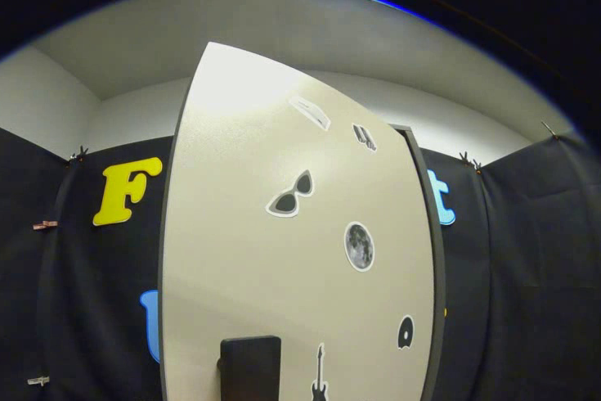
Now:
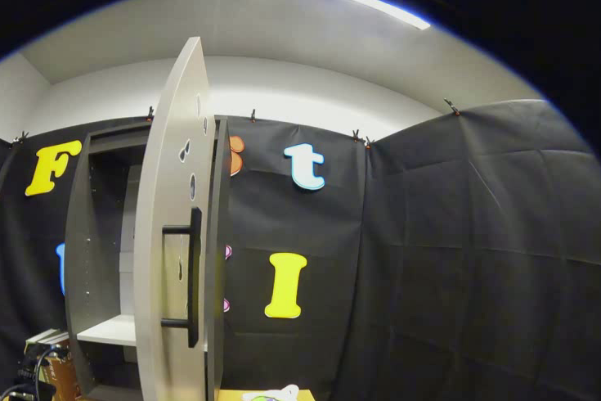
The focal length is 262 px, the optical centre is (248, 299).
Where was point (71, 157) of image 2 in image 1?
[150, 178]
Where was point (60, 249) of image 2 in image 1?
[147, 296]
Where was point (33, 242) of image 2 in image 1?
[105, 283]
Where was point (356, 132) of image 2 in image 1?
[464, 156]
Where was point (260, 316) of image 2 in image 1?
hidden
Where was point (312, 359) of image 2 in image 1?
out of view
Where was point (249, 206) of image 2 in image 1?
hidden
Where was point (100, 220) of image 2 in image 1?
hidden
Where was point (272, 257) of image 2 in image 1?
hidden
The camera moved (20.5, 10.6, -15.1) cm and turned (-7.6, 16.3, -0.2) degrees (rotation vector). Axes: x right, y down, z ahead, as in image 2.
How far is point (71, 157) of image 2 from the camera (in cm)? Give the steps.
Match in image 1: (150, 178)
Lens distortion: too large to triangulate
Estimated depth ≈ 73.2 cm
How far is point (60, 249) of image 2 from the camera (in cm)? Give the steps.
Match in image 1: (147, 296)
Lens distortion: too large to triangulate
Estimated depth ≈ 80.3 cm
